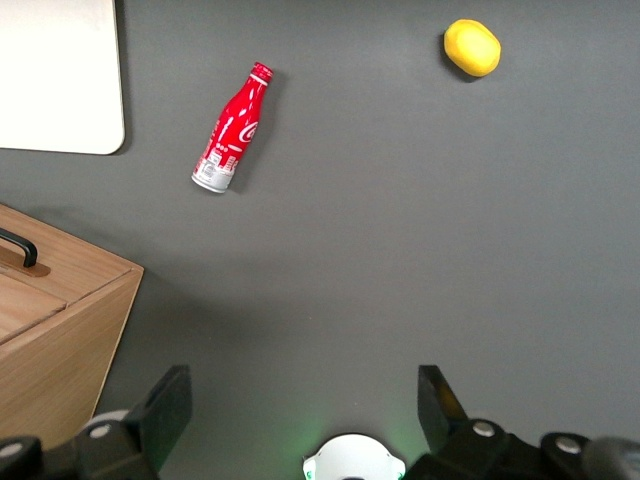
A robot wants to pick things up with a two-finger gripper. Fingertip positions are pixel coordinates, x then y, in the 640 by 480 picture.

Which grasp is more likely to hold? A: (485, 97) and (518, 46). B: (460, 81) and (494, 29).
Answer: B

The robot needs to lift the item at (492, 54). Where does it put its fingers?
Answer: [[451, 74], [486, 25]]

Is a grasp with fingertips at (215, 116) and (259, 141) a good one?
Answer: Yes

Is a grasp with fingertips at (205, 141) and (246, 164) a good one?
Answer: Yes

